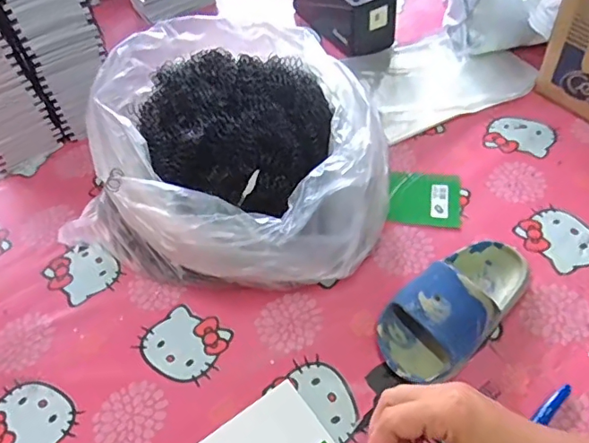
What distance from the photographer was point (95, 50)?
667 millimetres

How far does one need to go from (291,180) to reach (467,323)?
210 mm

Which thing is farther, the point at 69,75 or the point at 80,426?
the point at 69,75

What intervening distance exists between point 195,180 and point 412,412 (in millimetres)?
284

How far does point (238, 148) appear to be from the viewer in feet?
1.637

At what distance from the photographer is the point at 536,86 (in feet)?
2.335

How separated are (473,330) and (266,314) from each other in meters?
0.199

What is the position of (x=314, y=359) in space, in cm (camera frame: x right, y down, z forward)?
(1.9, 13.1, 49.6)

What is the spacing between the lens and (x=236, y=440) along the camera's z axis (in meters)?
0.454

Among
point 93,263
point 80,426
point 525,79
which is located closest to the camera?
point 80,426

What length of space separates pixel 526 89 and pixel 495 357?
0.409 metres

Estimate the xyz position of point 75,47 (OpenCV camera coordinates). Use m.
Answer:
(-0.276, -0.220, 0.649)

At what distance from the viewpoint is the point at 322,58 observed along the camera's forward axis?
1.991 feet

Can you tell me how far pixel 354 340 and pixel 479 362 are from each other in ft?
0.383

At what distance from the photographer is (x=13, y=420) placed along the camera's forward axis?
0.482 metres

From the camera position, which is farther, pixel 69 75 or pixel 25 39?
pixel 69 75

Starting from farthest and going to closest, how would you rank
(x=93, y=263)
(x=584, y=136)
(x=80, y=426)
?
1. (x=584, y=136)
2. (x=93, y=263)
3. (x=80, y=426)

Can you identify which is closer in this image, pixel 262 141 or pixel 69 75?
pixel 262 141

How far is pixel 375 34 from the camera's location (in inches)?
30.62

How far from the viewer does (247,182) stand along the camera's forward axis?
49.7 cm

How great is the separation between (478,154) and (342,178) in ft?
0.833

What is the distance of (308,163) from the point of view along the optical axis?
1.770ft

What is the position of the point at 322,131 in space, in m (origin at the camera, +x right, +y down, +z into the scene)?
(0.030, -0.097, 0.561)
